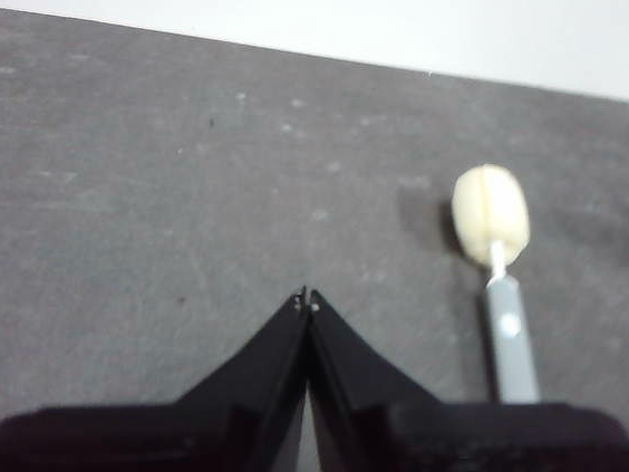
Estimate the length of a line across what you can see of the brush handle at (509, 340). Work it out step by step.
Actual size ≈ 2.2 cm
Opposite edges: (492, 343), (528, 337)
Size in pixels = √((528 − 492)² + (343 − 337)²) = 36 px
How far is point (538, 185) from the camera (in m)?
0.52
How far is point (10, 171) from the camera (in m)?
0.37
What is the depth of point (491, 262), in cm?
36.4
